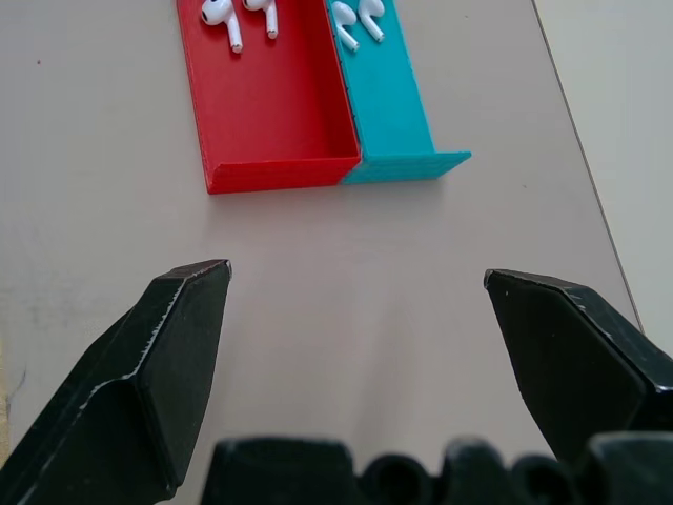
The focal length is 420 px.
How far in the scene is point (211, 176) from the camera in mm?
198

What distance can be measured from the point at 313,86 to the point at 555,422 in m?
0.214

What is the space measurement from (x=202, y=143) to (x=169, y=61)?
5.0cm

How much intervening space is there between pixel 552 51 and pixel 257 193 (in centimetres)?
31.1

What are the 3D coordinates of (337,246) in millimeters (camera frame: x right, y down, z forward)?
(3, -2, 219)

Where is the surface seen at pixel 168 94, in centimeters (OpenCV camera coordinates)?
(-8.1, -7.9, 20.8)

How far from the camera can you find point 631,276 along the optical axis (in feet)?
1.047

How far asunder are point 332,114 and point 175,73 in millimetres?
84

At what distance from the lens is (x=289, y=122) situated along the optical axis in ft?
0.751

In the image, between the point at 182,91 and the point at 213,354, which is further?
the point at 182,91

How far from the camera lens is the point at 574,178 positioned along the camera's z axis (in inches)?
12.81

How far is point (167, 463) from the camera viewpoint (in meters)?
0.064

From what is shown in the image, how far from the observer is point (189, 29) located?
22.0 cm

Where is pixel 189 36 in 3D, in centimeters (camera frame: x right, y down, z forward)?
(-7.5, -11.4, 21.9)

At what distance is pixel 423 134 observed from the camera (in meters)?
0.262

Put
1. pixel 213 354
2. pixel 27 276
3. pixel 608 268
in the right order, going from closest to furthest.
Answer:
1. pixel 213 354
2. pixel 27 276
3. pixel 608 268

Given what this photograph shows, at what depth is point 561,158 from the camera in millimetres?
325

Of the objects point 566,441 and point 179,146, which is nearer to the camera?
point 566,441

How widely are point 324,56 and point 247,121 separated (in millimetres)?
58

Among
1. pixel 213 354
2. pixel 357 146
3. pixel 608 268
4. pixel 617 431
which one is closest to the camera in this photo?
pixel 617 431

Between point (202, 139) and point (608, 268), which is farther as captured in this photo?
point (608, 268)

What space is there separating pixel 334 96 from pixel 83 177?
0.130m

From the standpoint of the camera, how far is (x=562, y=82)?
13.91 inches
